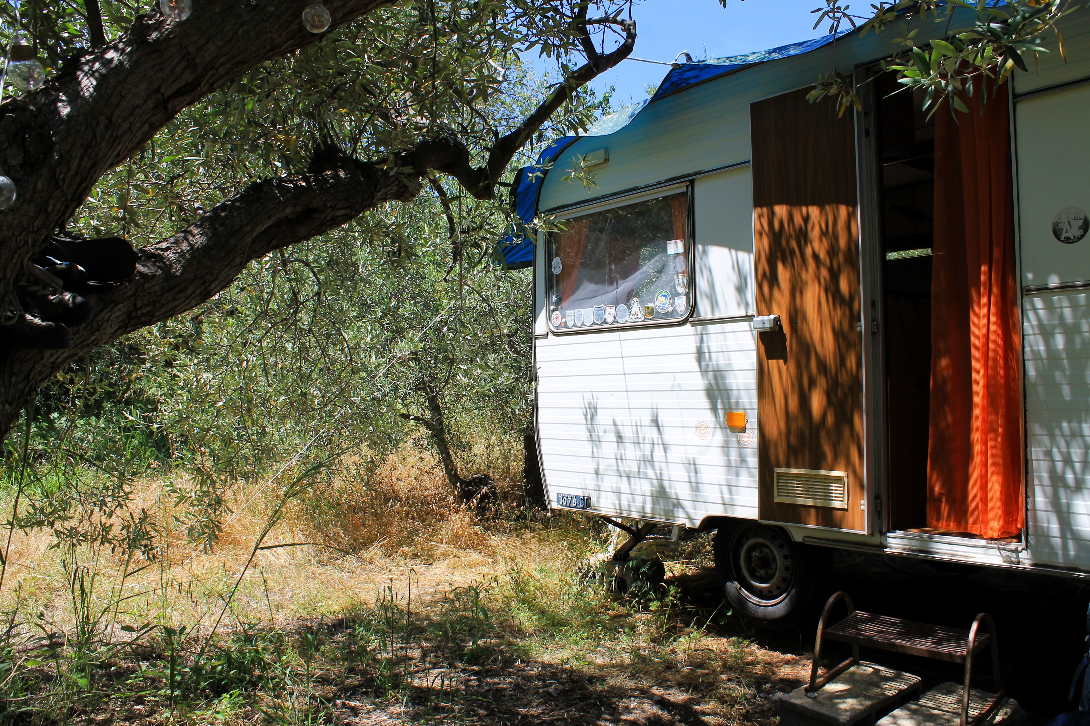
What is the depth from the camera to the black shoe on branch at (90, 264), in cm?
252.0
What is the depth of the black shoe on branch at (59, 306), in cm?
232.8
